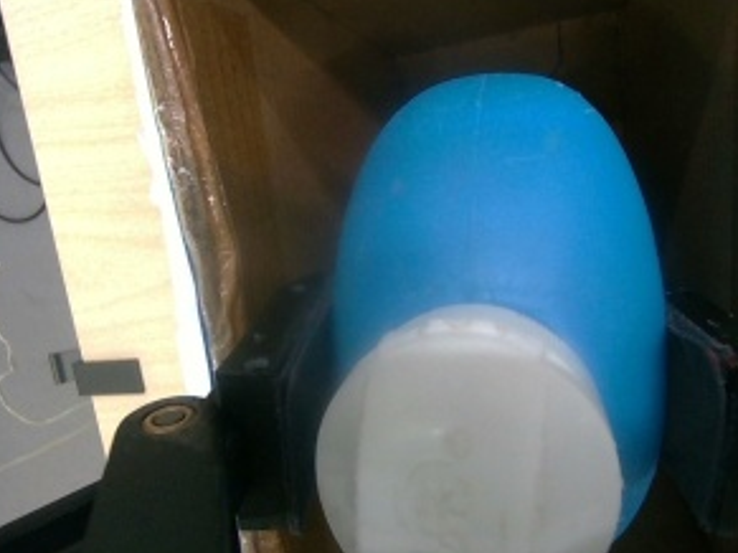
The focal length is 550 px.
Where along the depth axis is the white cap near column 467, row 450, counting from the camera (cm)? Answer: 5.9 cm
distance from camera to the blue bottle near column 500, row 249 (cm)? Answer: 7.2 cm
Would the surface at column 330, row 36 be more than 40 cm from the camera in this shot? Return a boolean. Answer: false
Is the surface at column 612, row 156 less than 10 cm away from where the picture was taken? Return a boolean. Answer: true
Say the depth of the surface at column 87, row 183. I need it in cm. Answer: 32.1 cm
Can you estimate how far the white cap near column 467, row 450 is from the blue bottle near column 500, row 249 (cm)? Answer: 2.7 cm
